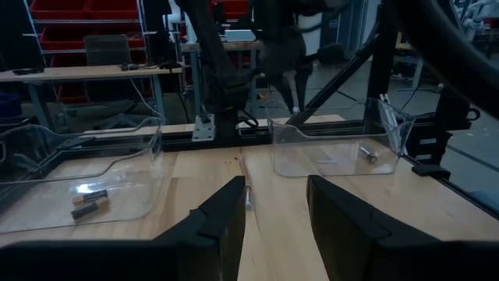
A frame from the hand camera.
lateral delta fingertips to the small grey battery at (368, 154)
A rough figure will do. Right by 201 millimetres
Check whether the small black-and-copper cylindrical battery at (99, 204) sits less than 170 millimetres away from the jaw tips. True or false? False
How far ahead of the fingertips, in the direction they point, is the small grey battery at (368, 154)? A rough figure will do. Roughly 326 millimetres
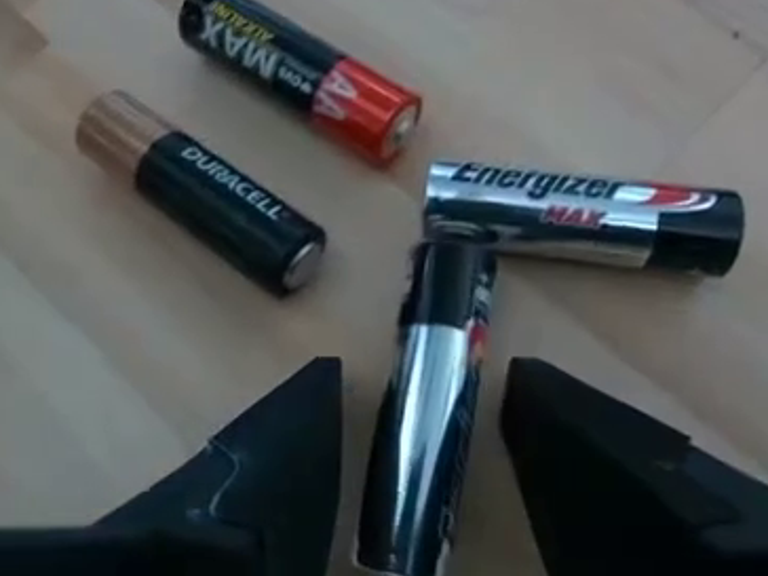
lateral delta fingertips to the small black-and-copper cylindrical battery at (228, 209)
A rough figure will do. Left by 30 millimetres
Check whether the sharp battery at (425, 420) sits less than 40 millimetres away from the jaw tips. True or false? True
